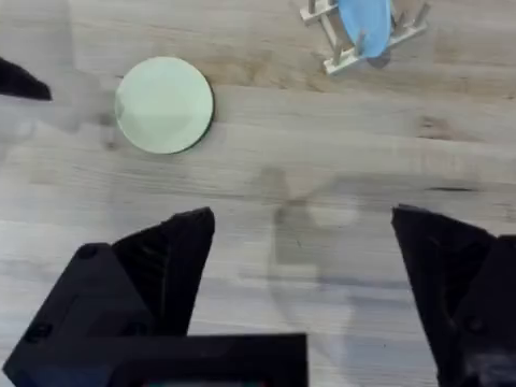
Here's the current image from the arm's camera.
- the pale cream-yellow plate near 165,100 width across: 0.117 m
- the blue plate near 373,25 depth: 0.399 m
